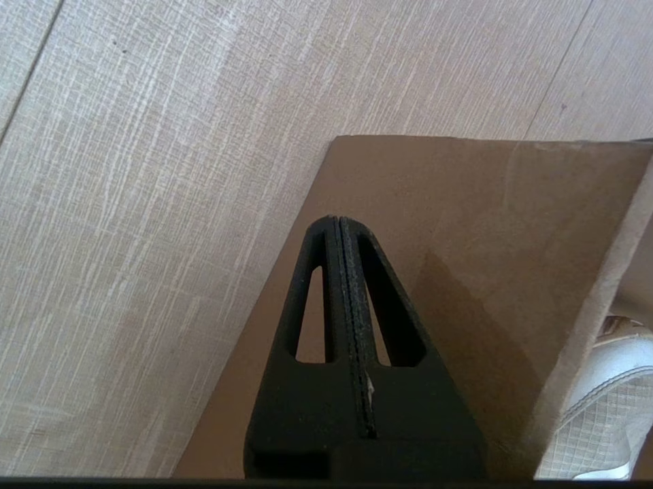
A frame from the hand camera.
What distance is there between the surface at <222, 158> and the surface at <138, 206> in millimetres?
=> 43 mm
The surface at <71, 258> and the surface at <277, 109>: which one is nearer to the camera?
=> the surface at <71, 258>
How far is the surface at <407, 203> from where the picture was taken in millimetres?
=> 161 mm
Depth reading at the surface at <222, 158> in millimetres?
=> 199 mm
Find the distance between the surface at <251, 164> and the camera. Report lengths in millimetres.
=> 206 mm
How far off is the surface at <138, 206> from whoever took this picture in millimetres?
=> 185 mm
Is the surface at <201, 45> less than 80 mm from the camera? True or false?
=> false
